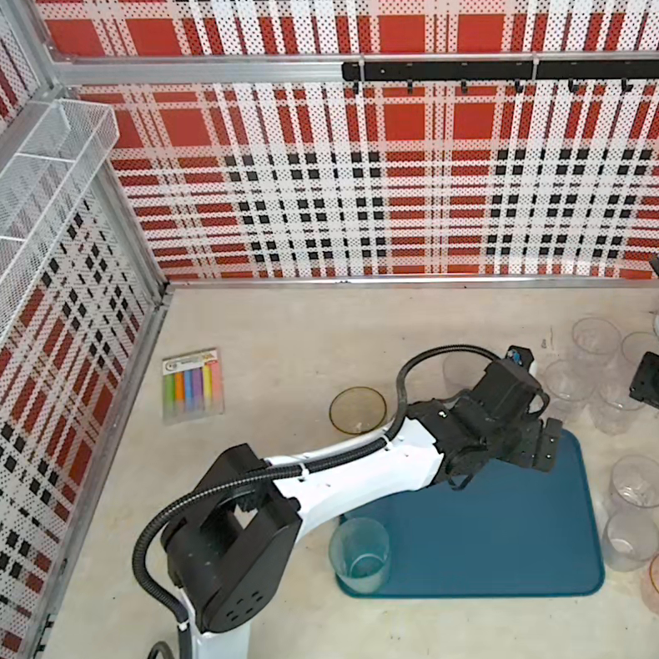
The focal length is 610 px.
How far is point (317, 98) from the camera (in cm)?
97.0
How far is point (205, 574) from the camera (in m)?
0.48
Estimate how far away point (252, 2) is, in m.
0.85
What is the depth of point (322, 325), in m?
1.15
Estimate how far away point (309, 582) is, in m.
0.87
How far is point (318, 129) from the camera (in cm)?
102.1
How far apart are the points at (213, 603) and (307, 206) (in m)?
0.82
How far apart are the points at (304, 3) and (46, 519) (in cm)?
84.2
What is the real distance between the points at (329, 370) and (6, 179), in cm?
55.9
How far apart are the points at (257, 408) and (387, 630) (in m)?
0.42
